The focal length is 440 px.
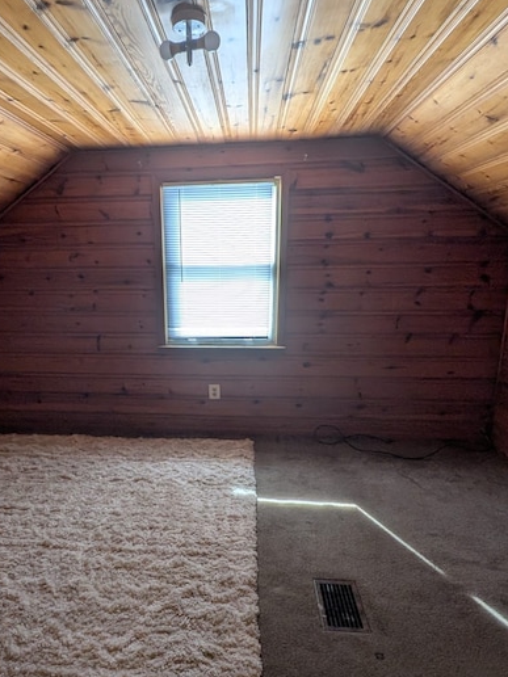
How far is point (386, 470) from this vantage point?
115 inches

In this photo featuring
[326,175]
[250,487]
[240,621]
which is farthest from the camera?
[326,175]

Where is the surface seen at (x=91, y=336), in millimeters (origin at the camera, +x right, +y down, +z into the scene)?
(-1288, -1, 3298)

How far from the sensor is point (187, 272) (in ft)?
10.7

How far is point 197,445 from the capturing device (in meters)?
3.16

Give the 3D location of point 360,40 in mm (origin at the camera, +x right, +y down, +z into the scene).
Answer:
(357, -1052, 1777)

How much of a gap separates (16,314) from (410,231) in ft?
9.67

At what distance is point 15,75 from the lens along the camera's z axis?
5.82 feet

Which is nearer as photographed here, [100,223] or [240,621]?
[240,621]

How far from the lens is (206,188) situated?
3.22m

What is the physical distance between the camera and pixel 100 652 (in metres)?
1.35

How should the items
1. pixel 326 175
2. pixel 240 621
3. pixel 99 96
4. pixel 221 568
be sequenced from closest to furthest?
1. pixel 240 621
2. pixel 221 568
3. pixel 99 96
4. pixel 326 175

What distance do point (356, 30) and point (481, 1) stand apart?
38 centimetres

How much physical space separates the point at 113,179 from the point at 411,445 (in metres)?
2.89

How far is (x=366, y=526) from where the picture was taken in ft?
7.42

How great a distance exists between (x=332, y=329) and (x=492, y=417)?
130 cm

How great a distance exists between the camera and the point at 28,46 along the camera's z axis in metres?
1.59

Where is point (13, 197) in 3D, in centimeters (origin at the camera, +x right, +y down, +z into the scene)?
(-176, -101, 310)

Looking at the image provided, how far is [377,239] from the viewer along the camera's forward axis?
3.26 metres

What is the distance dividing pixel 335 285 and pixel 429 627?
220 centimetres

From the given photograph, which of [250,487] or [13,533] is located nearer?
[13,533]

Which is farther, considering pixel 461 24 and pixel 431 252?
pixel 431 252

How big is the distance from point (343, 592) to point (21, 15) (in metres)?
2.36
